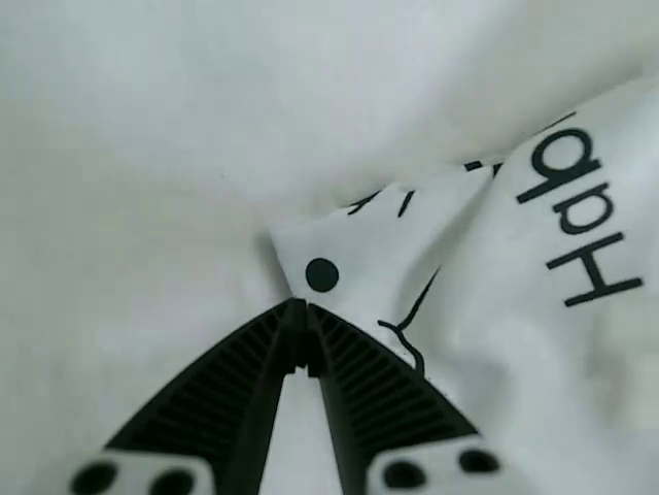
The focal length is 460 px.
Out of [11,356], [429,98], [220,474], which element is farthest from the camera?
[11,356]

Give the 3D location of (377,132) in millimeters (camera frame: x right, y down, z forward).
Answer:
(15, -35, 144)

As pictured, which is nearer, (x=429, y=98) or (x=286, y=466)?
(x=429, y=98)

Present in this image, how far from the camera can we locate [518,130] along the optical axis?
14.4 centimetres

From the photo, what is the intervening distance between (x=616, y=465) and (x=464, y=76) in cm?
15.4

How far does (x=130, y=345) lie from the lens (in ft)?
0.540

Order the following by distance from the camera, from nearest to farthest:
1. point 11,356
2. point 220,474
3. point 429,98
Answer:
point 220,474
point 429,98
point 11,356

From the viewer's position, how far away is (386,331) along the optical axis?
159 millimetres

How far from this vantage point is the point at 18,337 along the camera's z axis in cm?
16.4

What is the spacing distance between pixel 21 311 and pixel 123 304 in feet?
0.118

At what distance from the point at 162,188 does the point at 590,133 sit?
133mm

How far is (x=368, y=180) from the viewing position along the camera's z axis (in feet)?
0.485

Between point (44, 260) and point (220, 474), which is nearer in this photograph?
point (220, 474)

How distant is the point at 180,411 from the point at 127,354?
8.8 centimetres

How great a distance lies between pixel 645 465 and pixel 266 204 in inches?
6.77

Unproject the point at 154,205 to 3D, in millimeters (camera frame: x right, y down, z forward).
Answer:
(-57, -13, 151)

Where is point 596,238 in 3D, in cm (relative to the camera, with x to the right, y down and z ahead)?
(8.5, -0.3, 14.9)

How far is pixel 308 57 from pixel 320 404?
0.387 ft

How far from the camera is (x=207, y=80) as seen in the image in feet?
0.463

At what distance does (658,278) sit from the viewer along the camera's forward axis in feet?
0.493

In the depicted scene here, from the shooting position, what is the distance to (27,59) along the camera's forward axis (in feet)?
0.460

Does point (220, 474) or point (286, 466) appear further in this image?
point (286, 466)

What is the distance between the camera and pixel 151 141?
0.478ft
